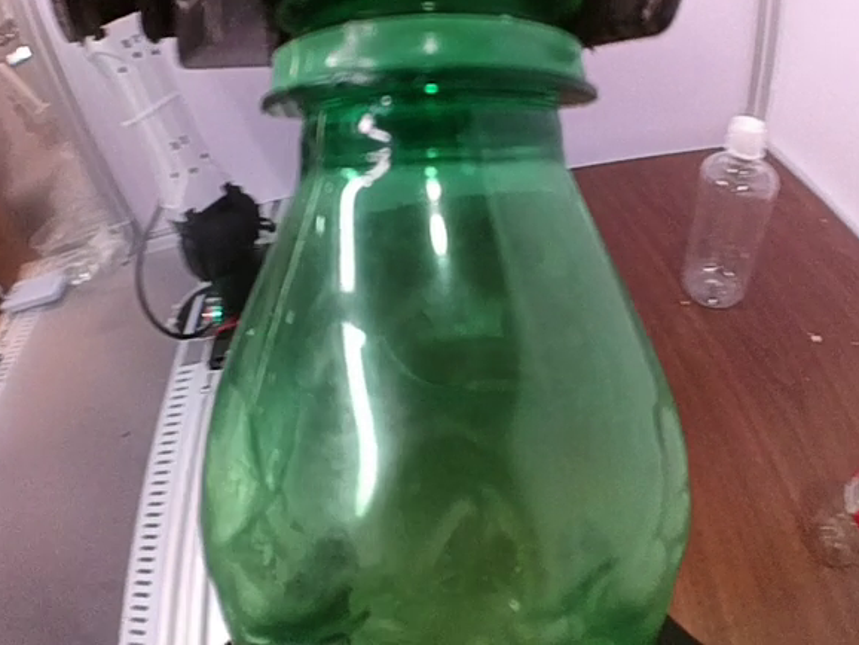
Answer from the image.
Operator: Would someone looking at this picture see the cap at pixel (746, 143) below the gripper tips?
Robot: No.
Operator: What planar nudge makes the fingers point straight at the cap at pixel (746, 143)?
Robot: Jog 233 millimetres to the right and 53 millimetres up.
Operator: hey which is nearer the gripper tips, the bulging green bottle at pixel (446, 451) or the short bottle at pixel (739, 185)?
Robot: The bulging green bottle is the nearer one.
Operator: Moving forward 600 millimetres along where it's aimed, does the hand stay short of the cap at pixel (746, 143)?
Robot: No
